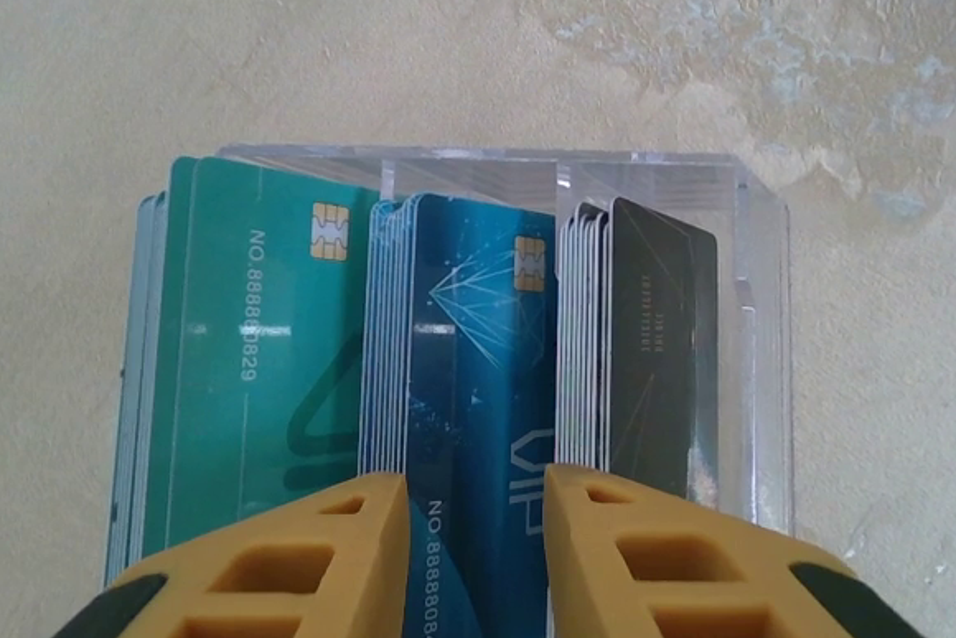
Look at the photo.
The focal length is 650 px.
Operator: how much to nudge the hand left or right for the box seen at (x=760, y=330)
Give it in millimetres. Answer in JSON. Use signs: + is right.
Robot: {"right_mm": 71}
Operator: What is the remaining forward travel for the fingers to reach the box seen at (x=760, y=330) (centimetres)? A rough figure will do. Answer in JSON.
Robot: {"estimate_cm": 6}
